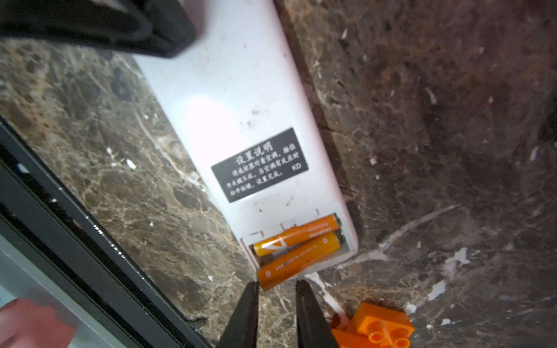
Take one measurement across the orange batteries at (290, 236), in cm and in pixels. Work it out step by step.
Real span ~ 4.1 cm
Edges: (254, 250), (337, 220)
Span in pixels = sqrt((337 - 254)**2 + (250 - 220)**2) = 88 px
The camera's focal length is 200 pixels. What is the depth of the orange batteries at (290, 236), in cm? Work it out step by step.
Depth = focal length * real span / span in pixels = 200 * 4.1 / 88 = 9.3 cm
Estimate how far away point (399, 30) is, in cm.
7.7
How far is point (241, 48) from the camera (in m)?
0.07
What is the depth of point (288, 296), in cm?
12.7
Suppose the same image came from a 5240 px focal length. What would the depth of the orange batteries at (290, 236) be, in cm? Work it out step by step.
Depth = focal length * real span / span in pixels = 5240 * 4.1 / 88 = 244.1 cm
